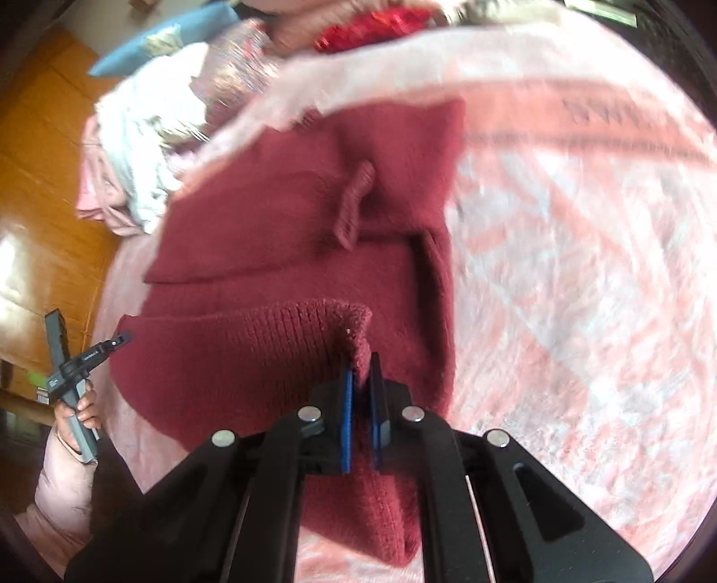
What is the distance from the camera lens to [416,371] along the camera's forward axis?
0.154 m

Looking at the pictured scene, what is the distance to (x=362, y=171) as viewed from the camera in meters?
0.202

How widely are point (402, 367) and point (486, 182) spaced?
0.152 meters

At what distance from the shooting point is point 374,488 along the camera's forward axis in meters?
0.122

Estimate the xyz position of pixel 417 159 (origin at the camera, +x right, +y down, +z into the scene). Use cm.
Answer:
(4.5, -10.6, 19.4)

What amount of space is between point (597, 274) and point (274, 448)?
197mm

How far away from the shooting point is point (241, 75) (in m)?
0.399

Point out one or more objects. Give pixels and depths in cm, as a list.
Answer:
- sweater [291, 250]: 22.6 cm
- bed [582, 268]: 13.6 cm

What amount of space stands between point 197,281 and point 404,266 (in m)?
0.258

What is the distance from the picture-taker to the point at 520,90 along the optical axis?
20.3 cm

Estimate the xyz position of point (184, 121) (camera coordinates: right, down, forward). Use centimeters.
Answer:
(-36.9, -36.2, 40.3)

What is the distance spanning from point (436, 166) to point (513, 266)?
0.093m

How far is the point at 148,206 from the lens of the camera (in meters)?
0.476

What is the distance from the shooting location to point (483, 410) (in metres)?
0.138

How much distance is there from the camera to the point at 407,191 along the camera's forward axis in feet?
0.608

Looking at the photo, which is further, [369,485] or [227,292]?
[227,292]

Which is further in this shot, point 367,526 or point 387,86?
point 387,86

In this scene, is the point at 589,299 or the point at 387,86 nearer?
the point at 589,299
